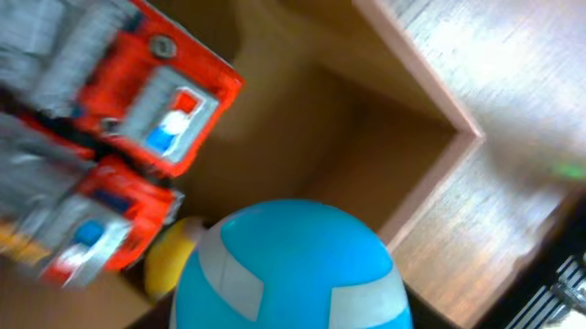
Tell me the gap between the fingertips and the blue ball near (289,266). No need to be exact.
30 millimeters

